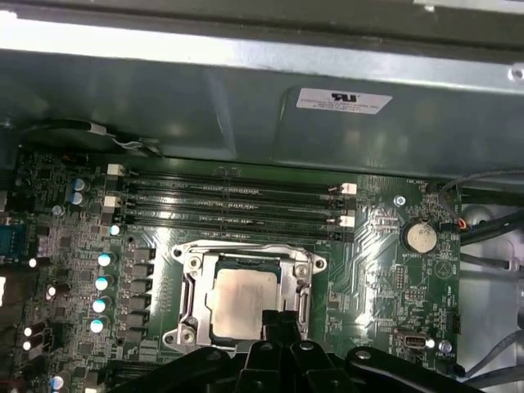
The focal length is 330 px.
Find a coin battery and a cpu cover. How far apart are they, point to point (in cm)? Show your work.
Coin battery: at (421, 237), depth ≈ 21.3 cm
Cpu cover: at (193, 286), depth ≈ 20.7 cm
Difference in the image plane ≈ 15.2 cm
Depth difference = 21.3 - 20.7 = 0.6 cm
Distance = √(difference in the image plane² + depth difference²) = √(15.2² + 0.6²) = 15.2 cm
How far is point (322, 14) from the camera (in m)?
0.071
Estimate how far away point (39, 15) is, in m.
0.071
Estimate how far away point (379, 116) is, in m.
0.123
